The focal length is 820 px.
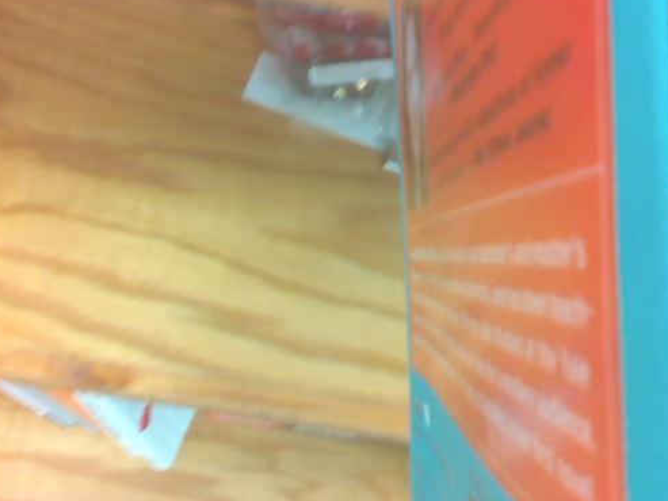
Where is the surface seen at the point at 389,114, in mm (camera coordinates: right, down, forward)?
(43, -105, 636)

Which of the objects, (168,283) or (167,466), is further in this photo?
(167,466)

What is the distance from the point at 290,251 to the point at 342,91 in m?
0.15

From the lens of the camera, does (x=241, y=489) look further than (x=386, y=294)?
Yes

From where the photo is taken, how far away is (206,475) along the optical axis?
2.743 feet

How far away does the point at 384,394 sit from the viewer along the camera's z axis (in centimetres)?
52.2

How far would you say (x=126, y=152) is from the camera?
0.56m

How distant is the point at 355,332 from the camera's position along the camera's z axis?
53.8cm

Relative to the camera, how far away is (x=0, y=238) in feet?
1.66

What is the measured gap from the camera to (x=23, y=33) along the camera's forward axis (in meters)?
0.58

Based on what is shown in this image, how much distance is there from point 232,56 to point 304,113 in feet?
0.23

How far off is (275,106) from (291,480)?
1.400ft

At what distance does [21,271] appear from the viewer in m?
0.50

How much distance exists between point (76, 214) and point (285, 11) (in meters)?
0.22

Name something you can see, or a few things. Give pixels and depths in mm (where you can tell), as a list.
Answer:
- book [512, 279]
- bare shelf board [134, 211]: 538 mm

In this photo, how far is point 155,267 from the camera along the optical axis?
20.58 inches

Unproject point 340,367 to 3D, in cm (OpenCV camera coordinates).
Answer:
(0.4, 7.5, 52.3)
